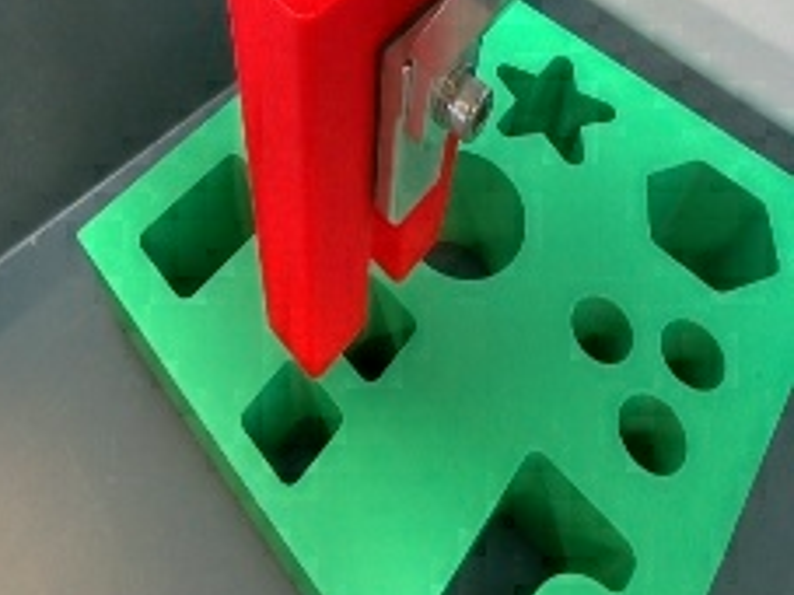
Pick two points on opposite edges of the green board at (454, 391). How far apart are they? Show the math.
Physical span ≈ 24.0 cm
Opposite edges: (260, 522), (779, 173)
Span in pixels = sqrt((779 - 260)^2 + (522 - 173)^2) = 625 px
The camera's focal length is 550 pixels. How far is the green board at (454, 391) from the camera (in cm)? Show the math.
Depth = focal length * physical span / span in pixels = 550 * 24.0 / 625 = 21.1 cm
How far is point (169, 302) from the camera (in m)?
0.209
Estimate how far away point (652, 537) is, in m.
0.167
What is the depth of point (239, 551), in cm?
21.4
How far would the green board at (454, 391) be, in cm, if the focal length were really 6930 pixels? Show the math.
Depth = focal length * physical span / span in pixels = 6930 * 24.0 / 625 = 266.1 cm
